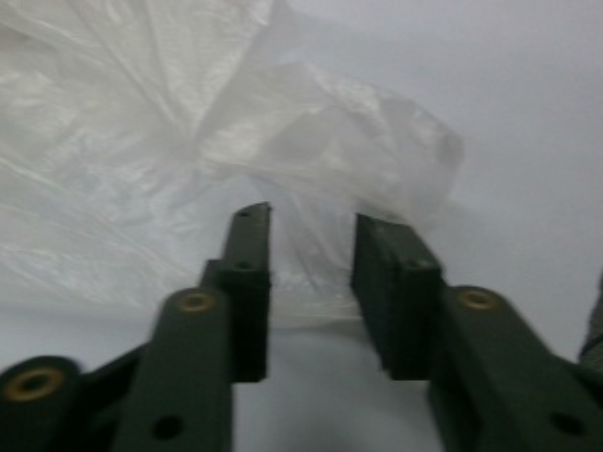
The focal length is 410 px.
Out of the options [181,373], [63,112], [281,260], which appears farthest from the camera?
[63,112]

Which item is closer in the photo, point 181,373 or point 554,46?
point 181,373

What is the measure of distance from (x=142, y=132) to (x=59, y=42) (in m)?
0.063

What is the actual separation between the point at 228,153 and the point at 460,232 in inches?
2.71

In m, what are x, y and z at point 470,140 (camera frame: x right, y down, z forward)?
(0.052, -0.027, 0.128)

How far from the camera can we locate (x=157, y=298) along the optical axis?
0.104 m

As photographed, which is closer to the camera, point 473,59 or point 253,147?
point 253,147

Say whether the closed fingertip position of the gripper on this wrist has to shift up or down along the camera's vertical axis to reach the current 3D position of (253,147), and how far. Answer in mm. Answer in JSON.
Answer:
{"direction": "up", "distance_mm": 29}

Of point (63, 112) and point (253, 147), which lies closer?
point (253, 147)

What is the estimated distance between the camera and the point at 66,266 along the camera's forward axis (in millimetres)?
124

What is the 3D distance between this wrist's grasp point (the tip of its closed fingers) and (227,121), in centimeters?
5.0

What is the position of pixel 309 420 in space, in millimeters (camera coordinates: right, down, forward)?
(2, 48, 101)

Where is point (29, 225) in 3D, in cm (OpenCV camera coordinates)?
(-8.8, 0.0, 12.9)

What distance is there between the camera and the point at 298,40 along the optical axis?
0.149m

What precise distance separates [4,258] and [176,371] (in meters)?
0.104

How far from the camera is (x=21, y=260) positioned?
0.409 feet

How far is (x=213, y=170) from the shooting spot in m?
0.114

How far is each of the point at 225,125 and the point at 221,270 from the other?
6.5 centimetres

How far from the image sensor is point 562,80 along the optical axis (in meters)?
0.132

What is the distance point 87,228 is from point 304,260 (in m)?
0.074

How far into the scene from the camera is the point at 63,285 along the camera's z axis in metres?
0.122

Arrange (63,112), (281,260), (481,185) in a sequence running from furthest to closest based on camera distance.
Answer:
(63,112) > (481,185) > (281,260)

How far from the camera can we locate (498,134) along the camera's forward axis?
12.7 centimetres

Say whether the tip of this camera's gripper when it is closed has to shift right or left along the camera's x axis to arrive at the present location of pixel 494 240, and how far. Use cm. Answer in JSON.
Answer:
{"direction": "right", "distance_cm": 4.9}

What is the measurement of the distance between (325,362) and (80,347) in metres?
0.071

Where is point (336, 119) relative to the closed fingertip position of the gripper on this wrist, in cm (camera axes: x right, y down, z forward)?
(0.5, -3.8, 1.1)

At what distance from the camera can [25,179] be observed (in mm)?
135
